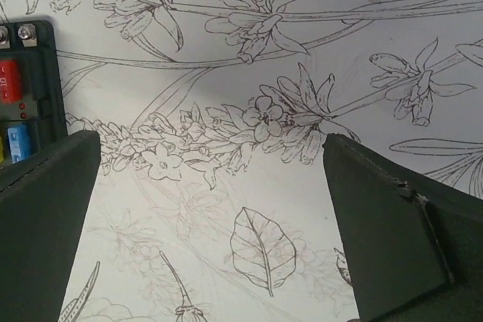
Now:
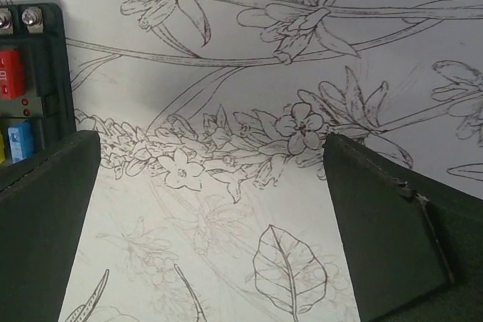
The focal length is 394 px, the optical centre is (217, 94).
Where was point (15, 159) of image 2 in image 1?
[14, 157]
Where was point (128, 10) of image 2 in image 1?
[111, 23]
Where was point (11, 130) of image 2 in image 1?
[10, 130]
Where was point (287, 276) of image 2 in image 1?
[261, 254]
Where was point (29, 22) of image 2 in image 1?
[24, 37]
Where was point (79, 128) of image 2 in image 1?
[71, 130]
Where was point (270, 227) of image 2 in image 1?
[243, 209]
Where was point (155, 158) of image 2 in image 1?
[139, 153]
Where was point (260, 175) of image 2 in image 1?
[232, 162]
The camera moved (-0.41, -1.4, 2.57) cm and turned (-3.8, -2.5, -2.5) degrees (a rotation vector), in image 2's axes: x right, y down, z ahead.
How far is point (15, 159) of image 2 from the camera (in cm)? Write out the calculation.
Same point in image 1: (14, 157)
Lens distortion: small
Without the rotation = (14, 157) rotated by (3.8, 2.5, 2.5) degrees = (35, 121)
Disparity in y = 121 − 159 = -38 px
Pixels from centre = 121 − 94 = 27 px
Depth = (focal length × move down − pixels from centre × move ahead) / disparity = (394 × (-1.4) − 27 × 2.57) / (-38) = (-551.6 − 69.39) / (-38) = -620.99 / (-38) = 16.3 cm
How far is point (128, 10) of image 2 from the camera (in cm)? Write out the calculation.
Same point in image 1: (111, 23)
Lens distortion: small
Without the rotation = (111, 23) rotated by (3.8, 2.5, 2.5) degrees = (132, -8)
Disparity in y = -8 − 10 = -18 px
Pixels from centre = -8 − 94 = -102 px
Depth = (focal length × move down − pixels from centre × move ahead) / disparity = (394 × (-1.4) − (-102) × 2.57) / (-18) = (-551.6 − (-262.14)) / (-18) = -289.46 / (-18) = 16.1 cm
